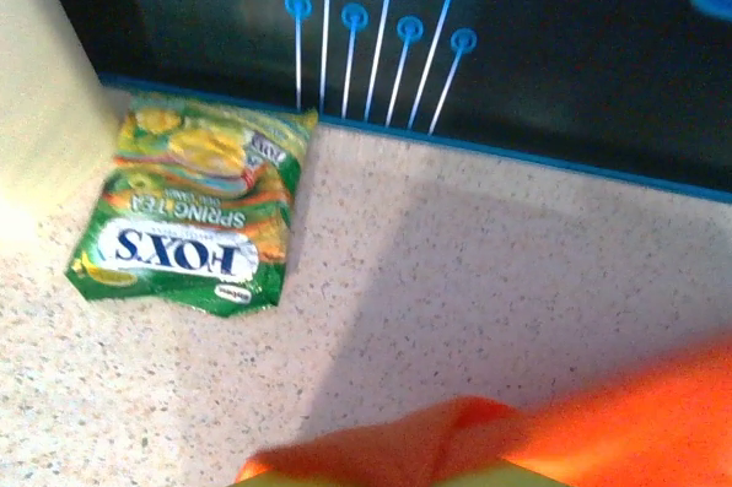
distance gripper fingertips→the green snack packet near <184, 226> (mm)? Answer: Approx. 264 mm
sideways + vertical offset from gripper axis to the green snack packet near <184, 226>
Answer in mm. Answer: Left 140 mm / down 32 mm
